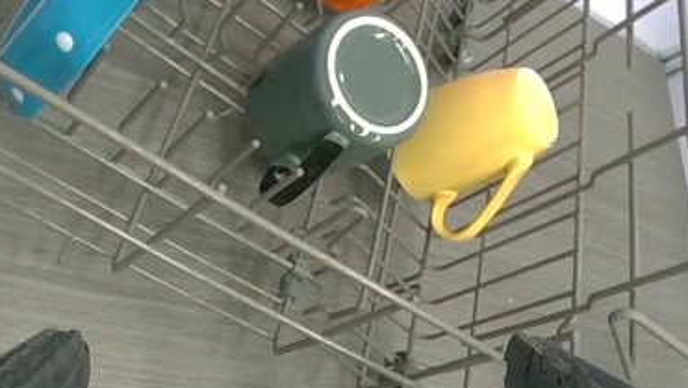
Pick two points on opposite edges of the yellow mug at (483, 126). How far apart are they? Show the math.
True size ≈ 11.4 cm
Edges: (426, 199), (529, 70)
Size in the image = √((529 - 426)² + (199 - 70)²) = 165 px
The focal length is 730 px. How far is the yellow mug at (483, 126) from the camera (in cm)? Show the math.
Distance = focal length · true size / size in the image = 730 · 11.4 / 165 = 50.4 cm
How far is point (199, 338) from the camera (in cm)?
45.8
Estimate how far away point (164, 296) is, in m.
0.452
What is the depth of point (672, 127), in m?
0.956
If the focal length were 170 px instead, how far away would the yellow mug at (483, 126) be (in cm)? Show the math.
Distance = focal length · true size / size in the image = 170 · 11.4 / 165 = 11.7 cm
